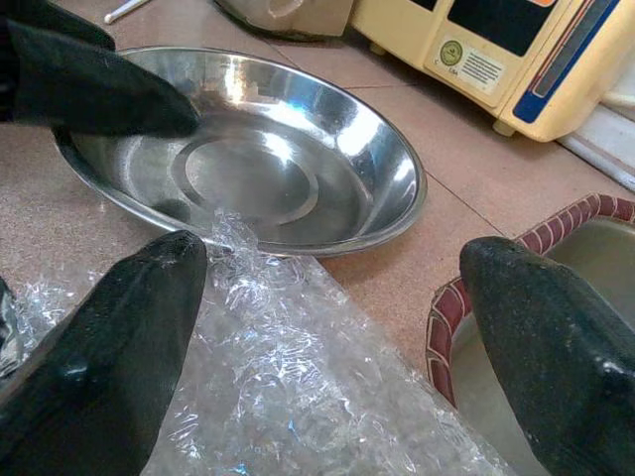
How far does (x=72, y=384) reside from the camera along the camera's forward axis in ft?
0.170

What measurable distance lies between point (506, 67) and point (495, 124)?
0.190 feet

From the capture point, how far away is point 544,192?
0.301m

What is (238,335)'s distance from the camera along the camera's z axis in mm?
106

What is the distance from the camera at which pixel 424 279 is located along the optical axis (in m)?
0.190

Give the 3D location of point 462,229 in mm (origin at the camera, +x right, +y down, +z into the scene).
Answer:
(86, -1, 233)

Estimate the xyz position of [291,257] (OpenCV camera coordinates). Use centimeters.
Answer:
(-0.8, 0.8, 12.2)

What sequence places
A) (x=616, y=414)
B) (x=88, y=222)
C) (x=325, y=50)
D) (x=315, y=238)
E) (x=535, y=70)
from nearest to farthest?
(x=616, y=414)
(x=88, y=222)
(x=315, y=238)
(x=535, y=70)
(x=325, y=50)

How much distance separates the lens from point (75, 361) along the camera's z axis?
0.053m

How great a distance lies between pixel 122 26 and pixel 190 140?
0.517ft

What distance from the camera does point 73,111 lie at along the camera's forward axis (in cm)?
13.4

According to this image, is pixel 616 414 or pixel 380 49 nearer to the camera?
pixel 616 414

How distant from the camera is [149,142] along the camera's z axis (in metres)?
0.199

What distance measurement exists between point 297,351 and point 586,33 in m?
0.296

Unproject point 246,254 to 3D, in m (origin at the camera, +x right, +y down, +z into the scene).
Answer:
(-0.020, 0.006, 0.114)

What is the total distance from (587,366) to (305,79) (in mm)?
222

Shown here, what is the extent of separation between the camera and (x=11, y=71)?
0.116 meters

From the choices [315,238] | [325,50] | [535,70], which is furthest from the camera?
[325,50]

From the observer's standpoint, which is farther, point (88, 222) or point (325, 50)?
point (325, 50)

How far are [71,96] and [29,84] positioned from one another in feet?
0.043

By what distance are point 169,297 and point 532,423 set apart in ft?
0.230

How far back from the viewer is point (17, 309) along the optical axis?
0.117 metres

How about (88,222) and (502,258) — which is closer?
(502,258)
